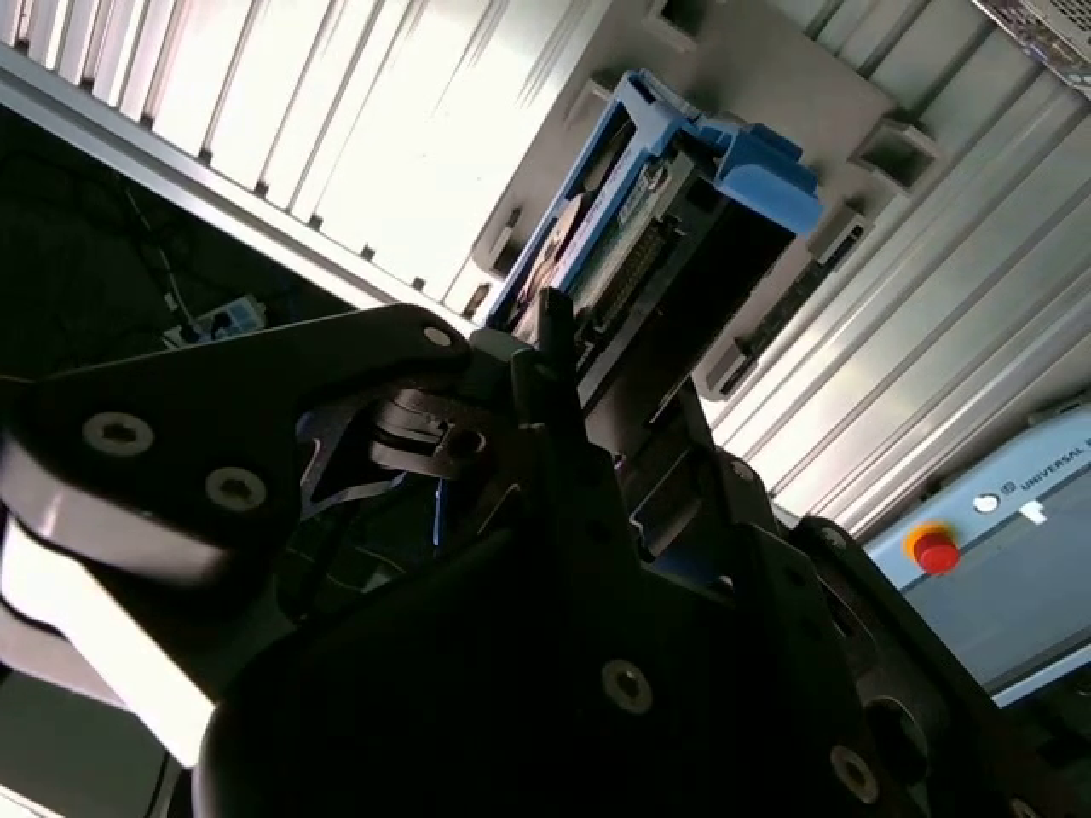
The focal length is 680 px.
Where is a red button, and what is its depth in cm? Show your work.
Pixel: (938, 554)
Edges: (926, 533), (945, 571)
Size in pixels = sqrt((945 - 926)^2 + (571 - 533)^2) = 42 px
Physical size: about 3.0 cm
Distance from the camera = focal length * physical size / size in pixels = 680 * 3.0 / 42 = 48.6 cm
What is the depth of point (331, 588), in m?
1.644
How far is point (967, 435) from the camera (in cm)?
49.9
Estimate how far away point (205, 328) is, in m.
1.395
